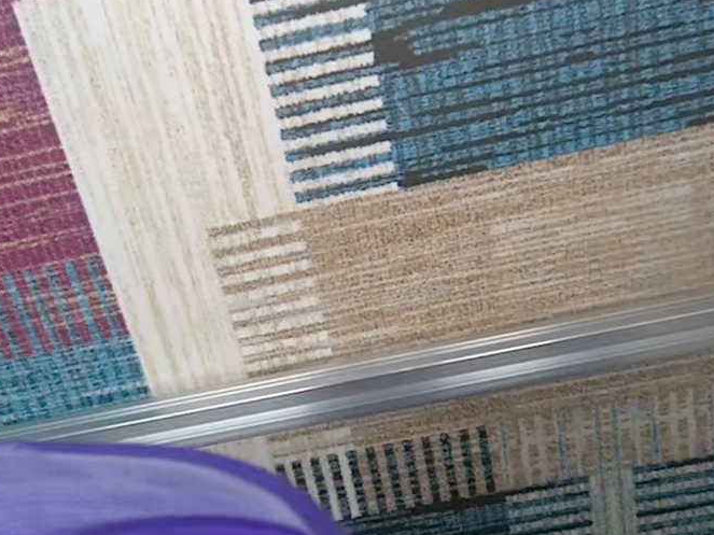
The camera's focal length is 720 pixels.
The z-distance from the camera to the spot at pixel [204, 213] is 51.3 cm.
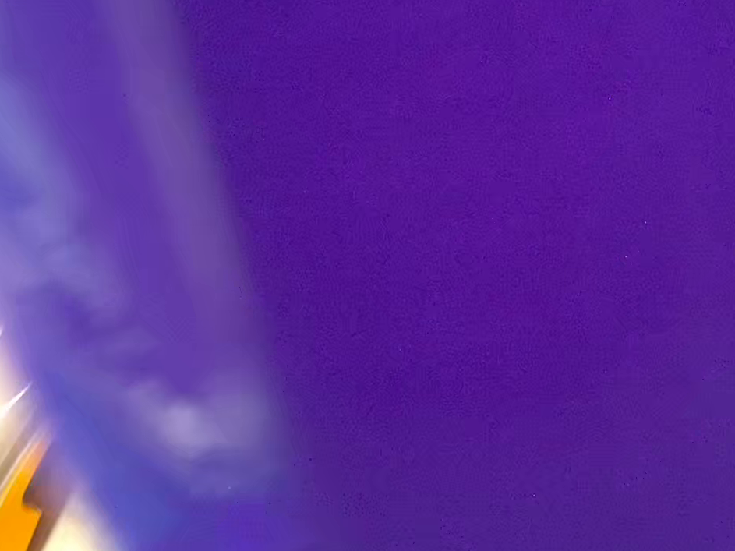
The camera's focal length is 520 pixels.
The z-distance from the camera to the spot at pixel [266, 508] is 9.1 cm.
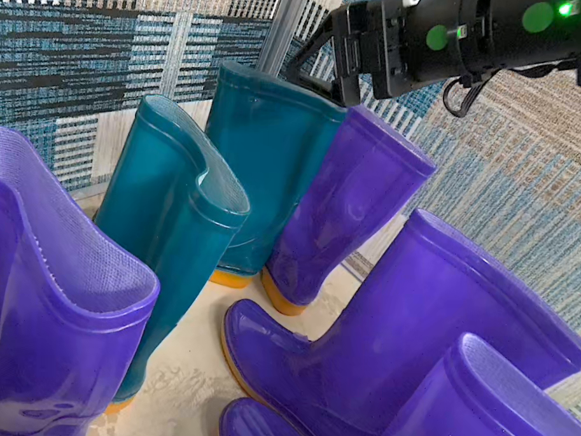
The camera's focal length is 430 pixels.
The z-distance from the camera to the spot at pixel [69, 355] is 20.1 cm.
